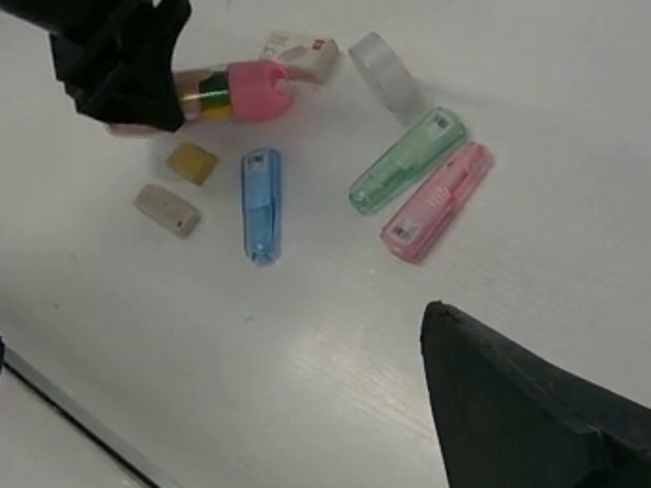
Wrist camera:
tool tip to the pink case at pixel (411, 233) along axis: 0.194 meters
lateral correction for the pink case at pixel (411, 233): right
